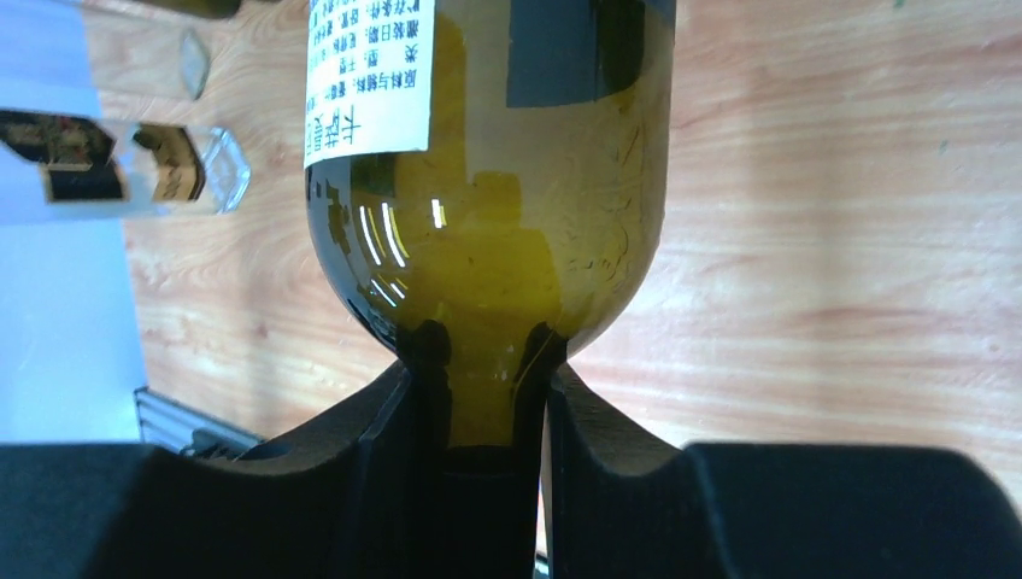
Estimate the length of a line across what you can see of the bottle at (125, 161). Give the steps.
Actual span ≈ 7.6 cm
Opposite edges: (125, 121), (125, 217)
Apparent span = 217 - 121 = 96 px
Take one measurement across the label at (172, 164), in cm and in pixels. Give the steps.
Actual span ≈ 6.3 cm
Opposite edges: (159, 125), (184, 201)
Apparent span = sqrt((184 - 159)^2 + (201 - 125)^2) = 80 px
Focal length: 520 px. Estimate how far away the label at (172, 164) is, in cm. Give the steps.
Depth = focal length * actual span / apparent span = 520 * 6.3 / 80 = 41.0 cm
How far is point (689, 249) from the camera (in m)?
0.241
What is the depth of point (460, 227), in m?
0.081
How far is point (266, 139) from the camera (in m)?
0.444
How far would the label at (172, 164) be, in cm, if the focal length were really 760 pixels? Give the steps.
Depth = focal length * actual span / apparent span = 760 * 6.3 / 80 = 59.9 cm
